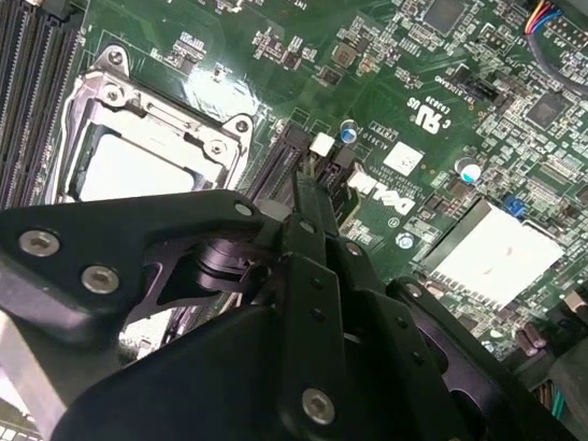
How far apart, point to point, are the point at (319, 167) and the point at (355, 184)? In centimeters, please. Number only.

1.6

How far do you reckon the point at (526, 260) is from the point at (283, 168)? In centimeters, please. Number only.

11.9

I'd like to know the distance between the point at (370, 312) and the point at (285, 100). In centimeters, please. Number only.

10.2

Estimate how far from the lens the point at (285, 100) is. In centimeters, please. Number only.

17.2

